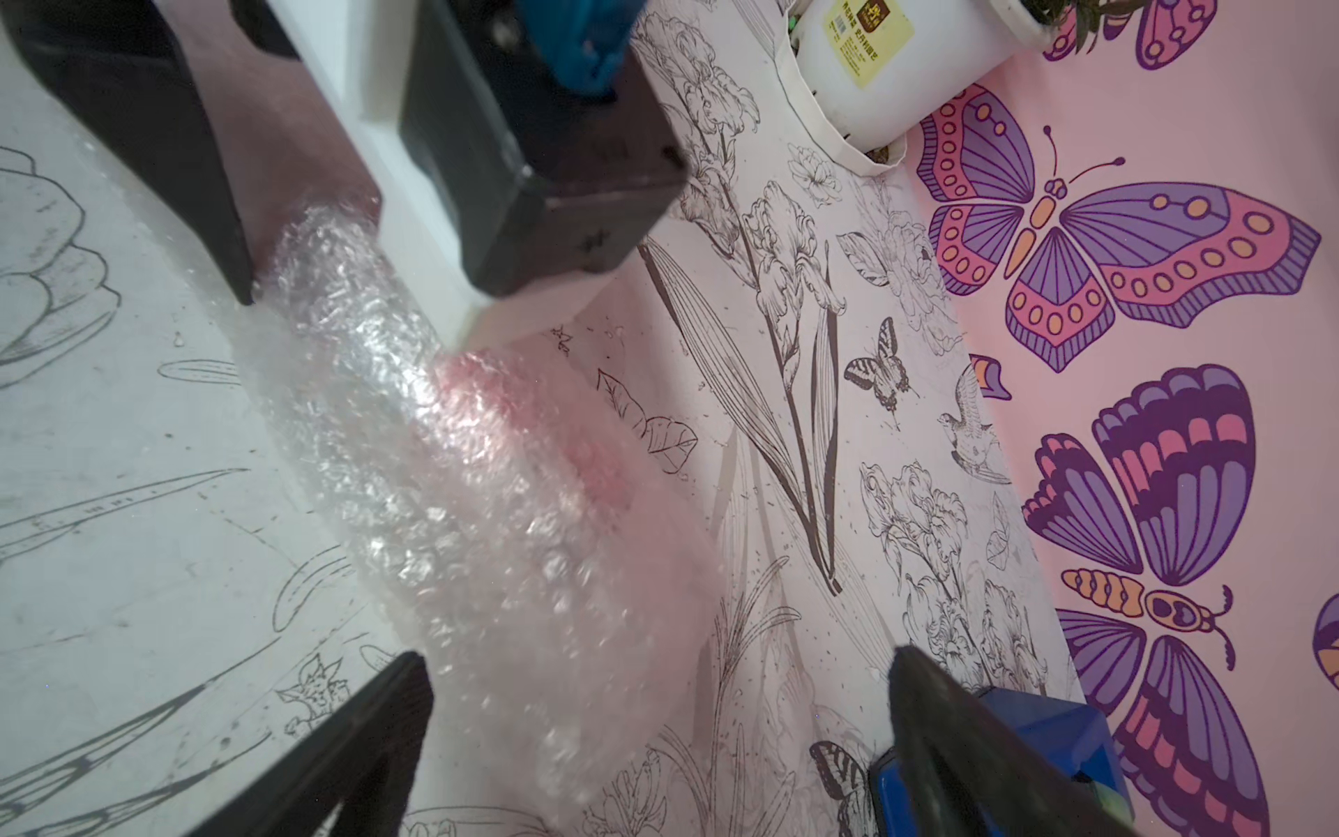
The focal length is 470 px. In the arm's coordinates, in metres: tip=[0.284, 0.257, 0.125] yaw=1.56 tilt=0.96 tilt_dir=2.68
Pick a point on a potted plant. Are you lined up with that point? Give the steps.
Potted plant: at (861, 72)
Where the gripper would land if it went straight down: (508, 641)
Error right in the picture ~ 0.214 m
Error up in the picture ~ 0.385 m
Picture right, in the arm's axes = (cos(yaw), sin(yaw)) = (cos(1.56), sin(1.56)) = (0.011, 1.000)
Picture up, in the arm's axes = (-sin(yaw), cos(yaw)) = (-1.000, 0.011)
Move = error right * picture right + error up * picture up = 0.214 * (0.011, 1.000) + 0.385 * (-1.000, 0.011) = (-0.383, 0.218) m
Target = tip + move = (0.284, 0.257) + (-0.383, 0.218) = (-0.099, 0.475) m
Distance to move = sqrt((-0.383)**2 + 0.218**2) = 0.441 m
Lined up (within 0.02 m)? 0.441 >= 0.02, so no
